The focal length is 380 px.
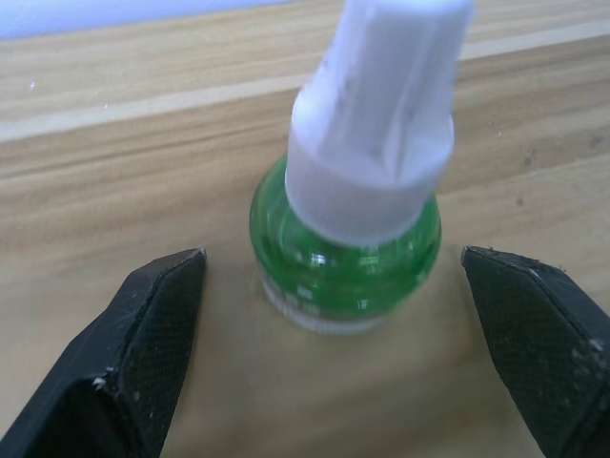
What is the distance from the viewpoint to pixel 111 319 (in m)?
0.064

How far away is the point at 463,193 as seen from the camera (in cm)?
12.2

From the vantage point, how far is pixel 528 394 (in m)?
0.072

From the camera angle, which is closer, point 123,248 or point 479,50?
point 123,248

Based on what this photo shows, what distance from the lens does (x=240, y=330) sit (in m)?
0.096

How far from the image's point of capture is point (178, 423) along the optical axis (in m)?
0.085

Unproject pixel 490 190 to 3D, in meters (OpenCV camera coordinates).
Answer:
(0.061, -0.012, 0.124)

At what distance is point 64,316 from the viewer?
3.78 inches

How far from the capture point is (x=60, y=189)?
4.49 inches

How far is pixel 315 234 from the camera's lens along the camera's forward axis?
70 mm

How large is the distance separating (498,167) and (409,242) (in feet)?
0.230

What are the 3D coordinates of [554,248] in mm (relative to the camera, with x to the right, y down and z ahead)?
(76, 6, 114)

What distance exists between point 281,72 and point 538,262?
0.112 metres

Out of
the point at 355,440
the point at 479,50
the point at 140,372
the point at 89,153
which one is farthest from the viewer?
the point at 479,50

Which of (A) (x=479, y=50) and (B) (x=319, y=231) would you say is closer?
(B) (x=319, y=231)

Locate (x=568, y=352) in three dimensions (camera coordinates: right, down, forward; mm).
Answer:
(44, 21, 62)

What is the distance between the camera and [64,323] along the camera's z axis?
9.5 centimetres

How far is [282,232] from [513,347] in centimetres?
5.3

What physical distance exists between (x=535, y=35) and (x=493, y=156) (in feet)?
0.263

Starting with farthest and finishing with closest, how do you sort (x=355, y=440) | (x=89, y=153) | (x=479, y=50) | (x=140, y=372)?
(x=479, y=50)
(x=89, y=153)
(x=355, y=440)
(x=140, y=372)

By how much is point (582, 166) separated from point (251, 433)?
13.7cm
